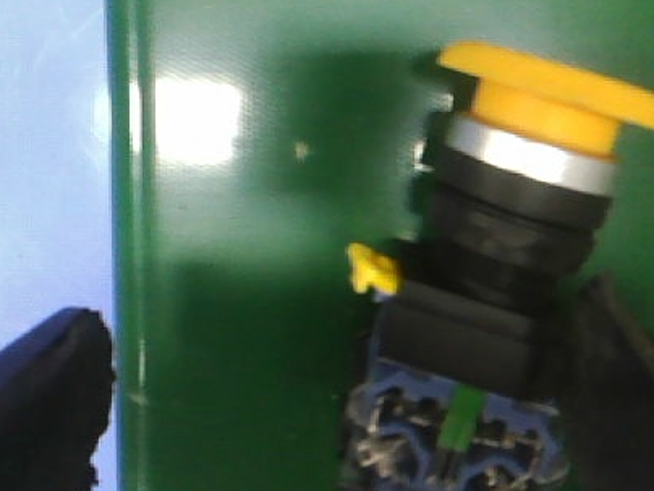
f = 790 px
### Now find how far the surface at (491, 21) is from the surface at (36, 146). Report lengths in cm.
13.6 centimeters

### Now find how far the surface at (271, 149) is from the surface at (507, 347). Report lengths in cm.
6.0 centimeters

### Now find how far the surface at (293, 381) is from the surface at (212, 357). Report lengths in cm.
1.7 centimeters

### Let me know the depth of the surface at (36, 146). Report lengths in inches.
8.8 inches

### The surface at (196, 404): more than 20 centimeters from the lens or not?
no

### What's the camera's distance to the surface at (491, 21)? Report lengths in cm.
14.7 centimeters

